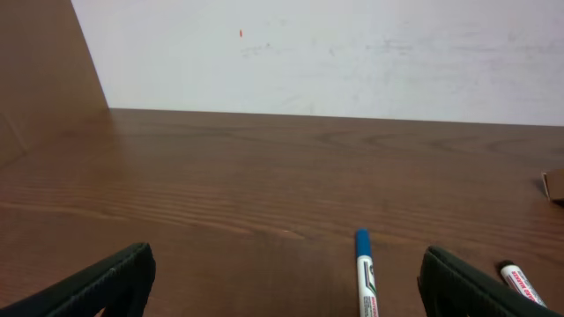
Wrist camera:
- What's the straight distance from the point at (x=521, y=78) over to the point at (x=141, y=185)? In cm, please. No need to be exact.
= 67
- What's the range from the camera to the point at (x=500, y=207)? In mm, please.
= 357
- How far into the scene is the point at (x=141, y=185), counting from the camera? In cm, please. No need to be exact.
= 42
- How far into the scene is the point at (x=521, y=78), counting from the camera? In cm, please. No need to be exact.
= 51
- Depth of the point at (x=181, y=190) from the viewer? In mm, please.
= 410
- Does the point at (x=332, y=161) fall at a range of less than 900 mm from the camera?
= yes
